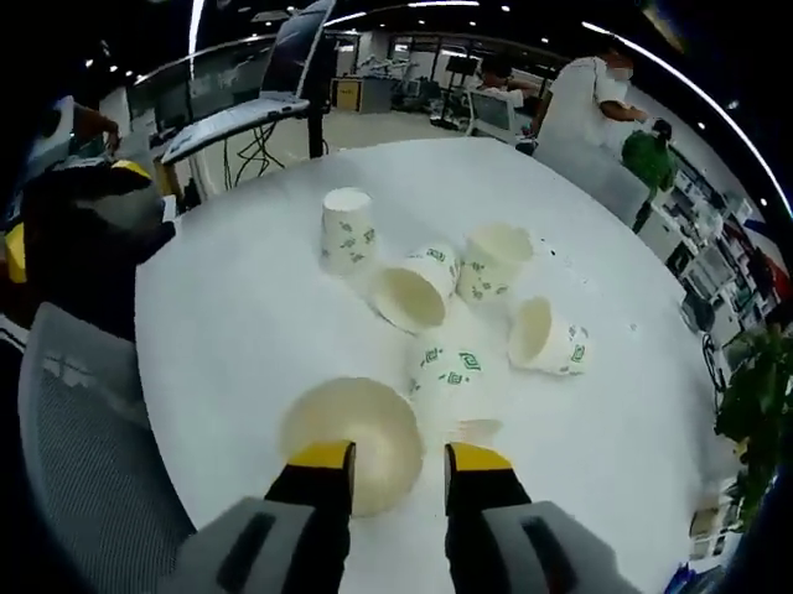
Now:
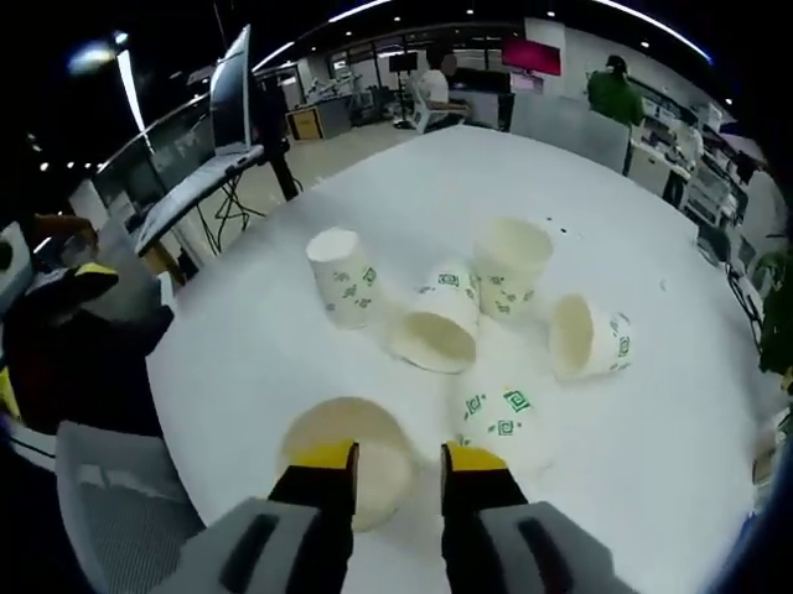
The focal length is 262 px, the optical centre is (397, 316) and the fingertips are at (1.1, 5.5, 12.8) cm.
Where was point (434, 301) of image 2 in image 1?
[419, 265]
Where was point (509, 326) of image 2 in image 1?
[477, 311]
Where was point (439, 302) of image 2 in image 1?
[423, 267]
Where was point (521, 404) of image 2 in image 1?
[472, 365]
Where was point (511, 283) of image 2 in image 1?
[489, 271]
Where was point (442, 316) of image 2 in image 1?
[424, 278]
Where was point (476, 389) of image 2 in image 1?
[436, 344]
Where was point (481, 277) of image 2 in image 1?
[464, 262]
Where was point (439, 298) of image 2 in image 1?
[424, 264]
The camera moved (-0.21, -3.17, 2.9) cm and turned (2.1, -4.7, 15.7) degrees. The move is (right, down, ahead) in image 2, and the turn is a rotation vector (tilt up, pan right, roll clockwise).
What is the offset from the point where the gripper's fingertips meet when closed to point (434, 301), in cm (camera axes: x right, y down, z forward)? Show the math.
Same point in image 1: (419, 265)
Lens distortion: small
Without the rotation = (419, 265) rotated by (-2.1, 4.7, -15.7) degrees = (427, 267)
Parallax in y = 267 - 301 = -34 px
Pixels from centre = 267 - 316 = -49 px
Depth = (focal length × move down - pixels from centre × move ahead) / parallax = (262 × (-3.17) - (-49) × 2.9) / (-34) = (-830.54 - (-142.1)) / (-34) = -688.44 / (-34) = 20.2 cm
Right of the camera = (x - centre x) × depth / focal length = (434 - 397) × 20.2 / 262 = 2.9 cm
Down from the camera = (y - centre y) × depth / focal length = (301 - 316) × 20.2 / 262 = -1.2 cm
From the fingertips = (right, down, depth) - fingertips = (2.9, -1.2, 20.2) - (1.1, 5.5, 12.8) = (1.8, -6.7, 7.4) cm
Would closing now pinch that exact spot? no
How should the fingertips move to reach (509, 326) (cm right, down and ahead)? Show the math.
Same point in image 1: (477, 311)
Lens distortion: small
Without the rotation = (477, 311) rotated by (-2.1, 4.7, -15.7) degrees = (498, 295)
Parallax in y = 295 - 326 = -31 px
Pixels from centre = 295 - 316 = -21 px
Depth = (focal length × move down - pixels from centre × move ahead) / parallax = (262 × (-3.17) - (-21) × 2.9) / (-31) = (-830.54 - (-60.9)) / (-31) = -769.64 / (-31) = 24.8 cm
Right of the camera ≈ 11.4 cm
Down from the camera ≈ 0.9 cm
From the fingertips = (right, down, depth) - fingertips = (11.4, 0.9, 24.8) - (1.1, 5.5, 12.8) = (10.3, -4.6, 12.0) cm
Would closing now pinch that exact spot? no
